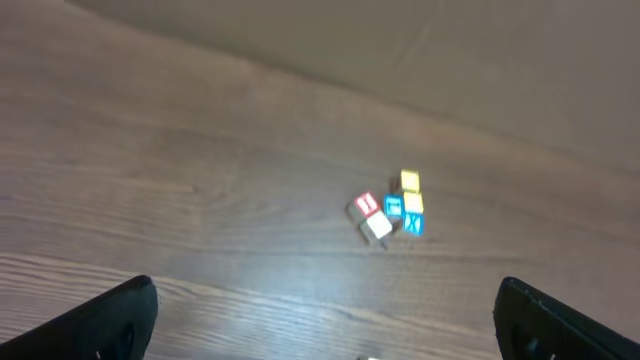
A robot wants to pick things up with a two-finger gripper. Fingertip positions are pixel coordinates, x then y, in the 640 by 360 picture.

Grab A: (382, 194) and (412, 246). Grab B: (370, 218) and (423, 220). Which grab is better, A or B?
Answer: A

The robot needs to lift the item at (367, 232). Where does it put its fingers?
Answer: [[380, 195], [416, 244]]

